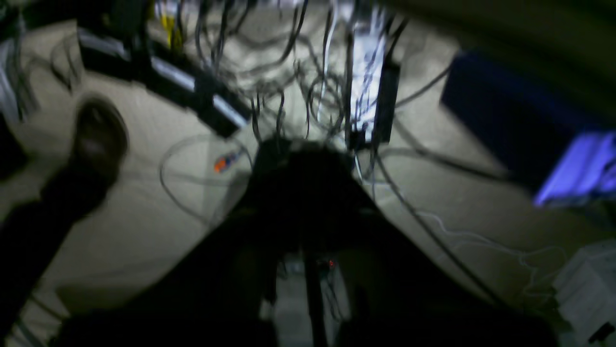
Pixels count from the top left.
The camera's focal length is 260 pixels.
Need depth of the shoe at (97,137) from the camera. Report lengths in mm. No need to be exact.
From the viewpoint of this photo, the shoe at (97,137) is 613 mm away.
So how far away from us is point (366,71) in this picture? Report lengths in mm. No need to be exact.
The distance from the camera to point (366,71) is 581 mm.
how far is the shoe at (97,137) from point (136,233) in real life
Report lengths in mm. No need to be exact.
The estimated distance from the shoe at (97,137) to point (136,233) is 383 mm.
quick check: point (442,169) or point (331,63) closer to cam?
Checking point (442,169) against point (331,63), the one with less depth is point (331,63).
Quick one: depth of point (434,249)? Report lengths in mm. No need to be exact.
The range from the camera to point (434,249) is 1118 mm.
By what amount is point (136,233) deeper than point (35,203)? Report lengths in mm. No need to be exact.
Relative to point (35,203), point (136,233) is further back by 345 mm.
Where along the depth axis is point (165,18), counting from the camera? Report lengths in mm. No need to be exact.
In camera coordinates, point (165,18) has a depth of 504 mm.
what's the real distance point (434,249) to point (442,169)
Report lengths in mm. No need to be exact.
The distance from point (434,249) to point (442,169) is 431 mm.
